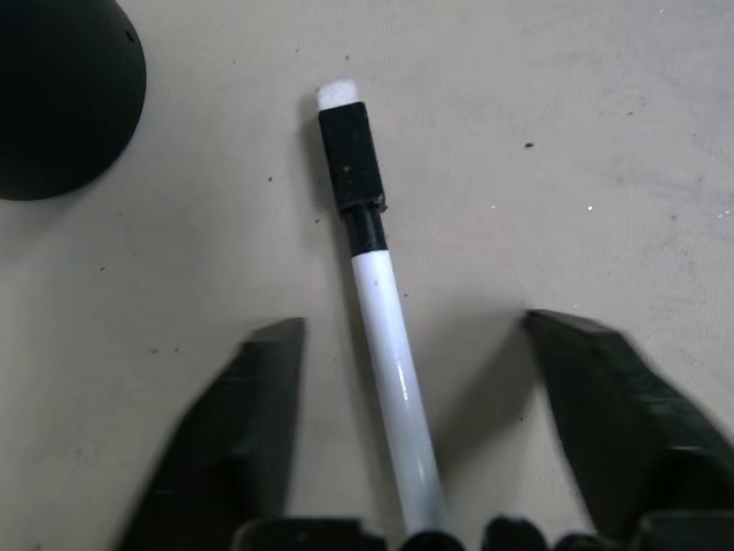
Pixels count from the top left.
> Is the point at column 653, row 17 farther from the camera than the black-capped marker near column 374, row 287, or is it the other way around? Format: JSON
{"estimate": "point at column 653, row 17"}
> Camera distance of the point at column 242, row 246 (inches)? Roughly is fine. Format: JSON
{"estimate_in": 5}
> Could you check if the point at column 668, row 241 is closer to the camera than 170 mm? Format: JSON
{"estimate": true}
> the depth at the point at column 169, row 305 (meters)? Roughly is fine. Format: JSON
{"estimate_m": 0.12}
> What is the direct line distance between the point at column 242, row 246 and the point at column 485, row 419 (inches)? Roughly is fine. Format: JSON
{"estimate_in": 3}
